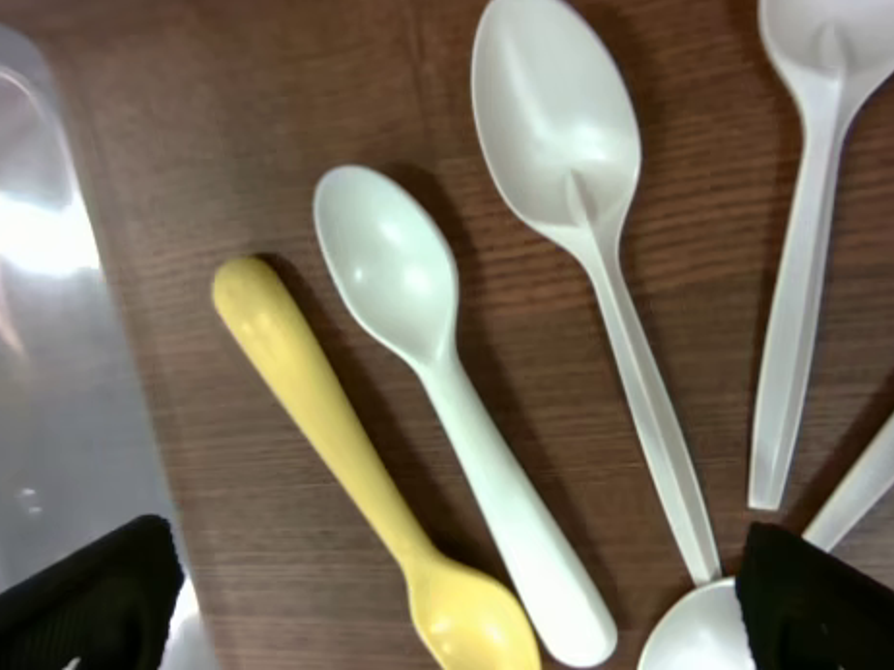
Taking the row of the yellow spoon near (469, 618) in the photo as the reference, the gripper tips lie above it.
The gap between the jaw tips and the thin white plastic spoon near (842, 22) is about 14.7 cm.
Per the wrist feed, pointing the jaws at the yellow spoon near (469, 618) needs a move down.
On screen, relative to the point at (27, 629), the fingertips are higher.
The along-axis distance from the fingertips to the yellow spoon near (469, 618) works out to 6.1 cm.
